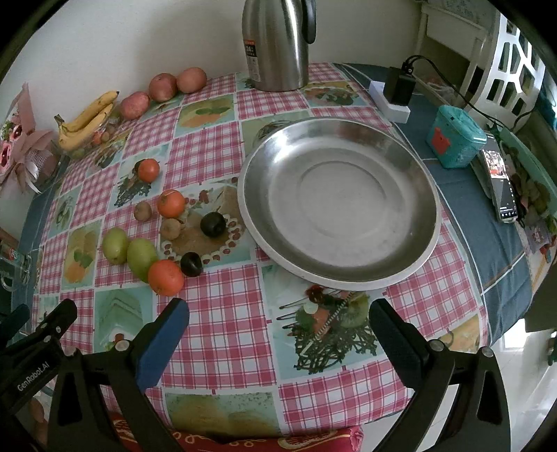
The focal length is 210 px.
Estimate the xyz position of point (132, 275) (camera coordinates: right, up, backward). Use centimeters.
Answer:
(-18.3, -4.6, -22.3)

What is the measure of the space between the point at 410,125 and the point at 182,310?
0.432 meters

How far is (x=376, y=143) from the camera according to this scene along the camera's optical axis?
25.4 cm

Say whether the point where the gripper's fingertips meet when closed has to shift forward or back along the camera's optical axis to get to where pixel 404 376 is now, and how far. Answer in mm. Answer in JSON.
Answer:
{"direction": "back", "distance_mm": 67}

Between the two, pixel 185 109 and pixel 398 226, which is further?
pixel 185 109

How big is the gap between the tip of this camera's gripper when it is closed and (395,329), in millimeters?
74

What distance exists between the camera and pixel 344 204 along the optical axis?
23.9 cm

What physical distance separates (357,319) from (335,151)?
0.709ft

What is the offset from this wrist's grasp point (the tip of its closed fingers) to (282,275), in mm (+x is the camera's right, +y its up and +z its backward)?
(3, 0, -82)

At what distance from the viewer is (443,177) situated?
0.816ft

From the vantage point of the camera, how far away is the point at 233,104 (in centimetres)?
34.0

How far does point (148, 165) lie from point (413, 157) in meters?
0.369

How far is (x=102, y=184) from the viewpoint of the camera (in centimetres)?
30.0

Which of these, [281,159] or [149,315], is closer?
[149,315]

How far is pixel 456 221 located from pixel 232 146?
34.1cm

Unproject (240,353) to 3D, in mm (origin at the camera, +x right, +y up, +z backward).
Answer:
(-35, -108, -179)

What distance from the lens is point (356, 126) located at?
255 millimetres

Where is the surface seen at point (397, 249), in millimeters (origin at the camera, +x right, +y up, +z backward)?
(131, -11, -208)

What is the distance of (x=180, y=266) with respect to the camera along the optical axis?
0.735 ft

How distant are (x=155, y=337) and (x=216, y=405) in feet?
0.483

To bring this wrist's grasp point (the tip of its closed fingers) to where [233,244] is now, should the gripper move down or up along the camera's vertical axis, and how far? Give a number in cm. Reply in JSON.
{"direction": "up", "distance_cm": 3.0}

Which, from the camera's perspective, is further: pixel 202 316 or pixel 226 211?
pixel 226 211

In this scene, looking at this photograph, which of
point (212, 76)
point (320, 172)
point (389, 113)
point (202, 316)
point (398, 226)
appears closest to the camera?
point (202, 316)

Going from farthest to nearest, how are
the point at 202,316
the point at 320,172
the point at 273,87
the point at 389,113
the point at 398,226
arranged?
the point at 273,87, the point at 389,113, the point at 320,172, the point at 398,226, the point at 202,316

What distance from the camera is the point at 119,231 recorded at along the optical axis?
0.723 ft

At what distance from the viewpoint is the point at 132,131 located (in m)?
0.354

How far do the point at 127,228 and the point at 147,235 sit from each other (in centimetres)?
4.5
